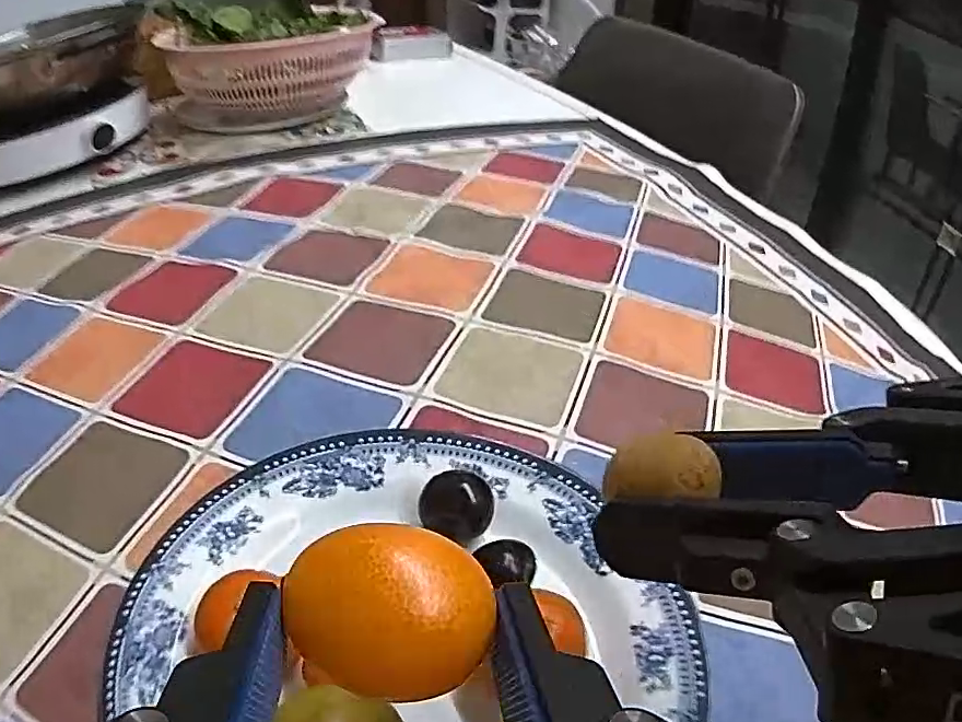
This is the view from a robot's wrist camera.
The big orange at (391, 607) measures 1.4 in across.
